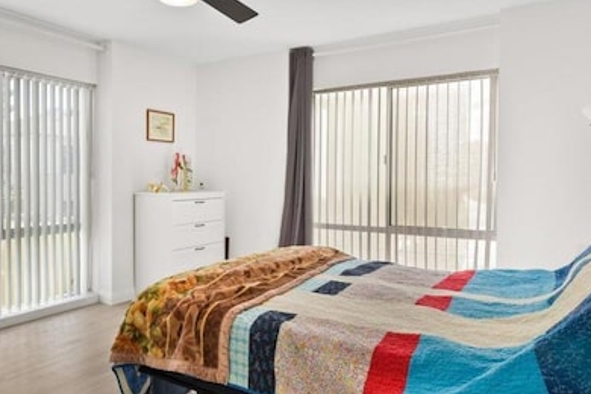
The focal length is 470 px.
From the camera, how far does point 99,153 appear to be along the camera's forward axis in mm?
4414

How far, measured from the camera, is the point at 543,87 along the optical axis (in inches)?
155

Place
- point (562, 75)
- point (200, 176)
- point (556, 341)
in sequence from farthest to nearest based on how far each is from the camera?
point (200, 176)
point (562, 75)
point (556, 341)

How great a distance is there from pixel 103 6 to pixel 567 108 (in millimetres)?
3613

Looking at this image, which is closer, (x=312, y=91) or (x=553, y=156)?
(x=553, y=156)

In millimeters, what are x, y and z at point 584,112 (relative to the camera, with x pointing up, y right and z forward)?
(571, 1900, 3501)

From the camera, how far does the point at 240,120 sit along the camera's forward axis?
17.1ft

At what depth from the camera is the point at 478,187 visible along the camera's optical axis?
4366mm

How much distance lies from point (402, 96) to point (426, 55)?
41cm

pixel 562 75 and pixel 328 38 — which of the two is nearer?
pixel 562 75

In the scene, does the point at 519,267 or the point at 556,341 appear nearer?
the point at 556,341

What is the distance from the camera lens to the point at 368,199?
479 centimetres

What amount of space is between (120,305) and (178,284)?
2.56 m

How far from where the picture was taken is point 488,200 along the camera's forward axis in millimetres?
4329

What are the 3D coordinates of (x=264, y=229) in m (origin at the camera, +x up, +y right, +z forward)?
(-0.35, -0.36, 5.12)

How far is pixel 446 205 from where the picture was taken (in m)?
4.48

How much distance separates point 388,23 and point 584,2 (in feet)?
4.48

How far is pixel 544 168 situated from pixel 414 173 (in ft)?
3.36

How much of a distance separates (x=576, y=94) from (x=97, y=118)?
13.3 ft

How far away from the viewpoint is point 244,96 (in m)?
5.16

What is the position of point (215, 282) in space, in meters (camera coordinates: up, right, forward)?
(-0.42, -0.40, 2.29)

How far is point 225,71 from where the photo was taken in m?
5.26

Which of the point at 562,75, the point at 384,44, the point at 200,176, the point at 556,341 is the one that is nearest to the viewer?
the point at 556,341
